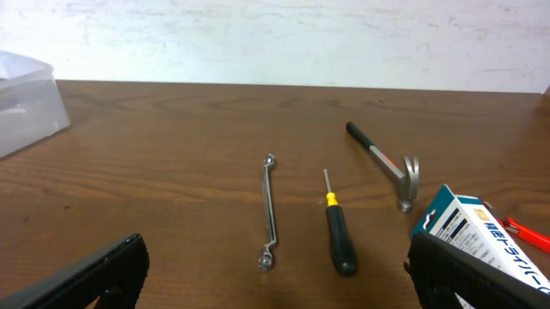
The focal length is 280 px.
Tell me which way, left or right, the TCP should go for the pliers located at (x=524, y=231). right
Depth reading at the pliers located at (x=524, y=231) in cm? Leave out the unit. 28.6
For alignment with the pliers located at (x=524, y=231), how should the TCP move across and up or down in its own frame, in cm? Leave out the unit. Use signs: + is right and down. (26.0, 12.1)
